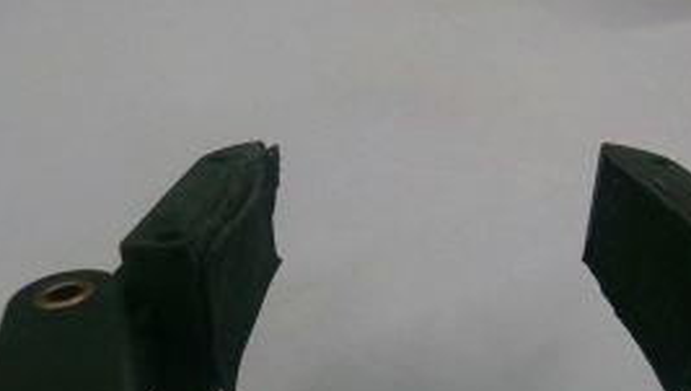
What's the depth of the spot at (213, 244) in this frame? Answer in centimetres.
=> about 8.0 centimetres
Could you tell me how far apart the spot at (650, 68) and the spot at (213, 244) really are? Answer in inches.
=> about 9.5 inches
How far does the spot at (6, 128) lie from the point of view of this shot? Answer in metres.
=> about 0.211 metres
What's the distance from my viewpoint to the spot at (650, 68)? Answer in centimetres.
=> about 24.8 centimetres
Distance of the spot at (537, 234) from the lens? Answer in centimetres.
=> about 17.2 centimetres
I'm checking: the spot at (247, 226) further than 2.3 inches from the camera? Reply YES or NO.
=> YES
